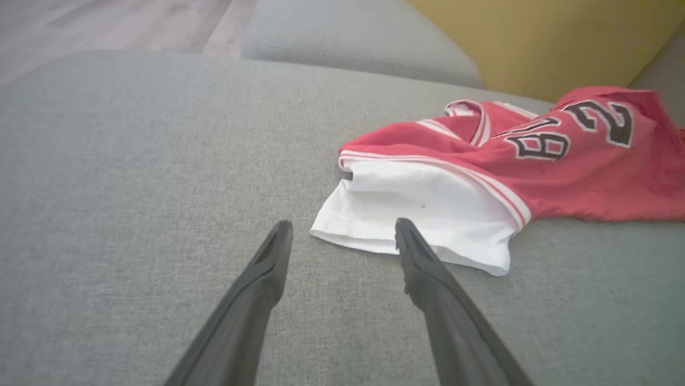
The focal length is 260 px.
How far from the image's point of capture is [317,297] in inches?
5.97

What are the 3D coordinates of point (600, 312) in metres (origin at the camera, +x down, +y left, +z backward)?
(0.078, -0.187, -0.179)

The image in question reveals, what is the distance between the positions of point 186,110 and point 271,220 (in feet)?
0.489

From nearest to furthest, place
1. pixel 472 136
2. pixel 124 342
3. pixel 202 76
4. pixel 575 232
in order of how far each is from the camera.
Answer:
pixel 124 342 < pixel 575 232 < pixel 472 136 < pixel 202 76

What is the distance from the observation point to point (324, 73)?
34.7 centimetres

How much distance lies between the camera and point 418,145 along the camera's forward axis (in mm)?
217

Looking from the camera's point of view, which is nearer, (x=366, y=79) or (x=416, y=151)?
(x=416, y=151)

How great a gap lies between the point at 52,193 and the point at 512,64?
799mm

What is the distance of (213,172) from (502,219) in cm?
21.4

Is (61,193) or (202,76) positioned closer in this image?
(61,193)

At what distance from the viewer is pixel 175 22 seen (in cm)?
134.4

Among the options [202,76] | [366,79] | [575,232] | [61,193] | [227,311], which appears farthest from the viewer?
[366,79]

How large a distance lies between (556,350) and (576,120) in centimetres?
18.9

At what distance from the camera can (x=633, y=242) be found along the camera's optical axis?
0.229 metres

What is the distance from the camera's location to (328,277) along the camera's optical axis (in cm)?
15.9

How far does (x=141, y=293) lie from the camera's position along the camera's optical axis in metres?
0.136

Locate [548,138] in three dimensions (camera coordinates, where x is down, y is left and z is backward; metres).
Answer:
(-0.054, -0.170, -0.209)

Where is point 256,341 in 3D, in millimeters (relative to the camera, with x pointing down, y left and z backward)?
(36, 23, -69)

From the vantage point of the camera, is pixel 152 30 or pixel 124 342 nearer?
pixel 124 342

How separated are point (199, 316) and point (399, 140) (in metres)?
0.185

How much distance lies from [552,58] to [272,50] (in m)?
0.586

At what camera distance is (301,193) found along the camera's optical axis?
193 millimetres

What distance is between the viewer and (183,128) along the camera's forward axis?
0.720ft
